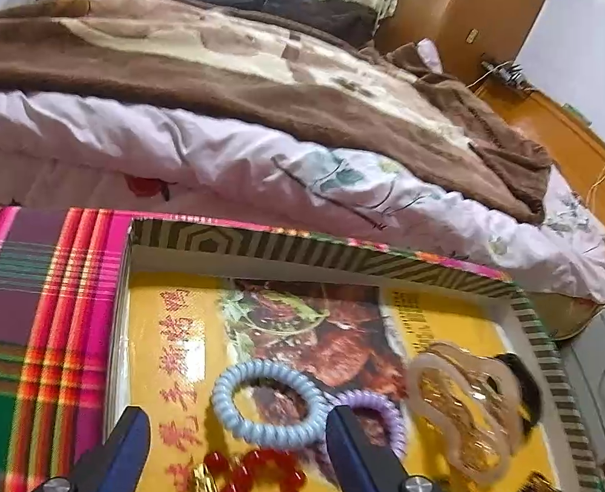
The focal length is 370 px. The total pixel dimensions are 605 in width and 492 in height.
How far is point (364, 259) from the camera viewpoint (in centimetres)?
24.5

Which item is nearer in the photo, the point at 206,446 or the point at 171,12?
the point at 206,446

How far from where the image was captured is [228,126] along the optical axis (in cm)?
48.8

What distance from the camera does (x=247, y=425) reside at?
0.136 metres

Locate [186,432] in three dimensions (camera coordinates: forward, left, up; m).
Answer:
(0.142, 0.050, -0.081)

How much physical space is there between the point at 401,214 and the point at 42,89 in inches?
21.82

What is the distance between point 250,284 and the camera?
0.223 meters

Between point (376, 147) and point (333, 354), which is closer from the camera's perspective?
point (333, 354)

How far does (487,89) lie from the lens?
73.43 inches

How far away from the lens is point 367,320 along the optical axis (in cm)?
24.0

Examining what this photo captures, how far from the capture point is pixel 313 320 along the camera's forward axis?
22.0cm

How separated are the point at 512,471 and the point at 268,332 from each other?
20.0 centimetres

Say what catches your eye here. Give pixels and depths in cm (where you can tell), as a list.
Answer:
- red bead bracelet (248, 488)
- blue coil hair tie (268, 403)
- brown blanket (183, 48): 70.9 cm

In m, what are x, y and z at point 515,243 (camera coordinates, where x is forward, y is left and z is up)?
(0.700, -0.454, 0.025)

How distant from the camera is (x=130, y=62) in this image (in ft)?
1.793

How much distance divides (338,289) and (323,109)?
1.833ft

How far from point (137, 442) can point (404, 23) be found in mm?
2595
